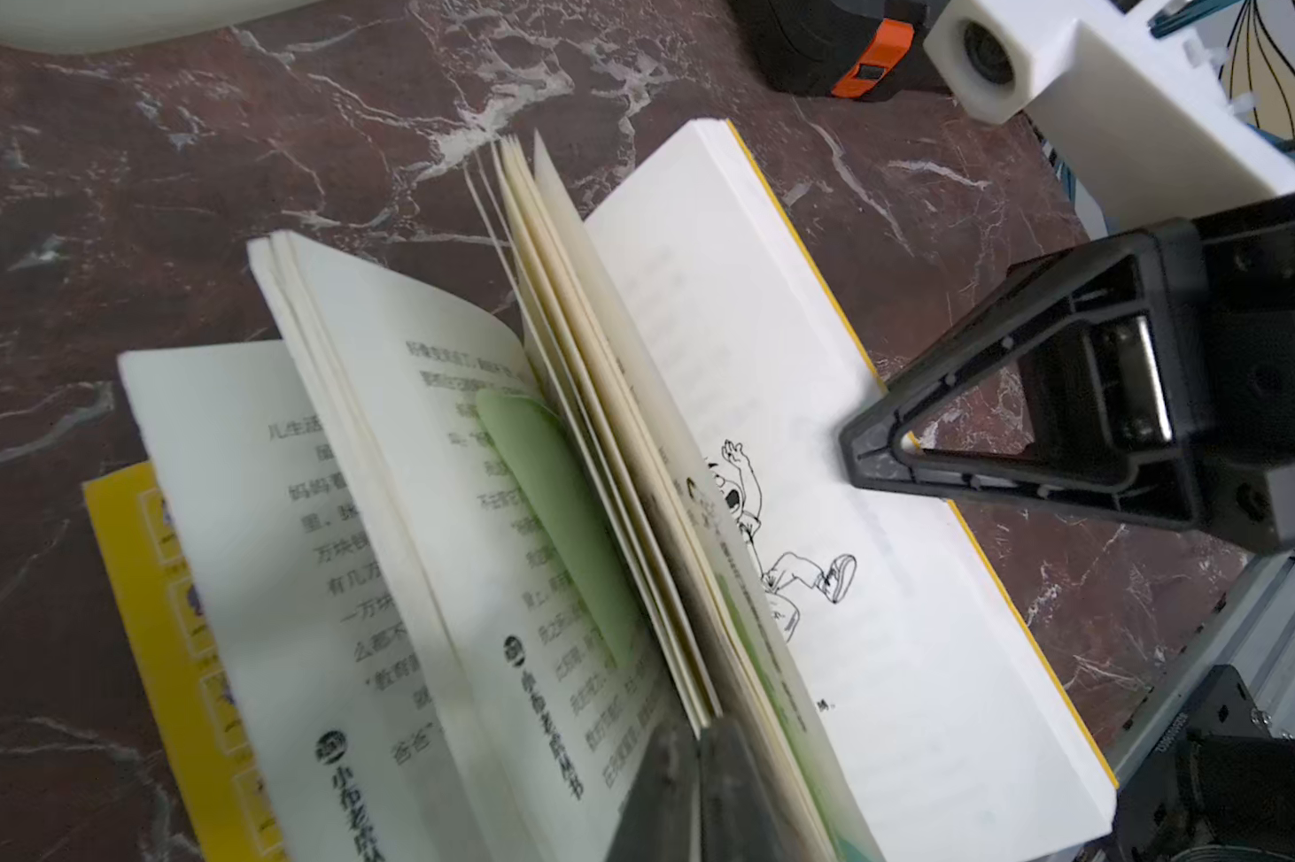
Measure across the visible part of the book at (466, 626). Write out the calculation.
Real size ≈ 14.0 cm
Edge pixels: (239, 718), (841, 477)
Apparent size = √((841 − 239)² + (718 − 477)²) = 648 px
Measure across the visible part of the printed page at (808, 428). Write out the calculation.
Real size ≈ 21.1 cm
Edge pixels: (669, 140), (1018, 861)
Apparent size = √((1018 − 669)² + (861 − 140)²) = 801 px
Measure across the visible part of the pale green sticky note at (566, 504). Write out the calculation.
Real size ≈ 7.0 cm
Edge pixels: (503, 391), (636, 629)
Apparent size = √((636 − 503)² + (629 − 391)²) = 273 px
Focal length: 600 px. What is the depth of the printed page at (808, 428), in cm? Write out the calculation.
Depth = focal length × real size / apparent size = 600 × 21.1 / 801 = 15.8 cm
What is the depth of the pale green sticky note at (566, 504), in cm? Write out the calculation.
Depth = focal length × real size / apparent size = 600 × 7.0 / 273 = 15.4 cm
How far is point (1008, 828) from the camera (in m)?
0.166
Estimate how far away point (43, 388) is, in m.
0.184
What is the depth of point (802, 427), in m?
0.164
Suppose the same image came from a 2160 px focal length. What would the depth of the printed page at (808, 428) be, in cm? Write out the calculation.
Depth = focal length × real size / apparent size = 2160 × 21.1 / 801 = 56.9 cm
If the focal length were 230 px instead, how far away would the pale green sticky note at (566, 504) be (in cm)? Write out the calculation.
Depth = focal length × real size / apparent size = 230 × 7.0 / 273 = 5.9 cm
